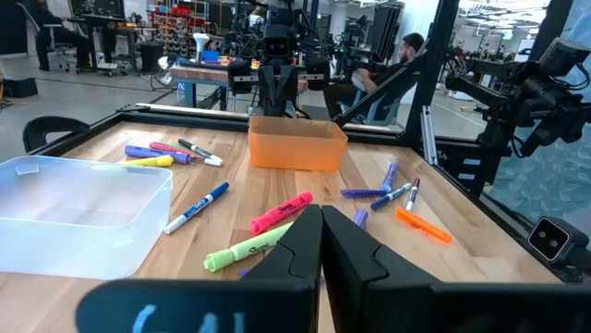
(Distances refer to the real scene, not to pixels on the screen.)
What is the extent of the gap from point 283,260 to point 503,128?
2.988 feet

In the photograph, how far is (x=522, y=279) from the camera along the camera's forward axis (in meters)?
0.356

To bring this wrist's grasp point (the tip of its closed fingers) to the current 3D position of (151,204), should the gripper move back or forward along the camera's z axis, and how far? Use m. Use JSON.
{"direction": "forward", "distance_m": 0.200}

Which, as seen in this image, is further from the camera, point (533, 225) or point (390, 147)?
point (390, 147)

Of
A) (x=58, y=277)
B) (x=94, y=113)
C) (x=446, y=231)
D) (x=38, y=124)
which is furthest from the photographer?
(x=94, y=113)

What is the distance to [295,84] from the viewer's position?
557mm

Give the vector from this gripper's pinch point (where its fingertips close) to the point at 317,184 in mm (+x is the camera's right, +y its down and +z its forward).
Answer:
(24, 7, 419)

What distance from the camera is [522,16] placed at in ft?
9.431

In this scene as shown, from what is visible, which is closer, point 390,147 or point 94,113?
point 390,147

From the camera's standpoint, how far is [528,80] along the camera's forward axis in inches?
26.21

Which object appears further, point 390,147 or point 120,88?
point 120,88

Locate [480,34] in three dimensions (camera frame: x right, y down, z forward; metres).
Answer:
(1.885, -1.385, 3.048)

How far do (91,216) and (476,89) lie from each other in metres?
0.854

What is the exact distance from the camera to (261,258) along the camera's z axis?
1.119 ft

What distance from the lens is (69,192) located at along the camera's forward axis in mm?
376

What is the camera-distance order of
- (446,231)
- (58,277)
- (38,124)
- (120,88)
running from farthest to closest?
1. (120,88)
2. (38,124)
3. (446,231)
4. (58,277)

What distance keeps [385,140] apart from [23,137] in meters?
0.764

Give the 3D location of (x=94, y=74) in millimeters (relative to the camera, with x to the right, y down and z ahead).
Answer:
(-3078, -1439, 4493)

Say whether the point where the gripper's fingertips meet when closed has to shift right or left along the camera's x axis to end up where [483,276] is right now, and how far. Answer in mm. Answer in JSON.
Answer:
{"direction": "right", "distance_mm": 211}

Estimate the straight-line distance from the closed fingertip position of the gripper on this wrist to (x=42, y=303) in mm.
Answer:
289

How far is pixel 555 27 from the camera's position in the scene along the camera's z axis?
0.698 m

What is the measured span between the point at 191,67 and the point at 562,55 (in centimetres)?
153.7

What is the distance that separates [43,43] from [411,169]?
5.640 metres

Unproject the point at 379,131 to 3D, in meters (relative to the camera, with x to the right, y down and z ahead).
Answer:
(0.223, -0.103, 0.819)

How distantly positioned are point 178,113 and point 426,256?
0.670 meters

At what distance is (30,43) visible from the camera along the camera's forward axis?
14.201 ft

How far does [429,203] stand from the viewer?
50.5cm
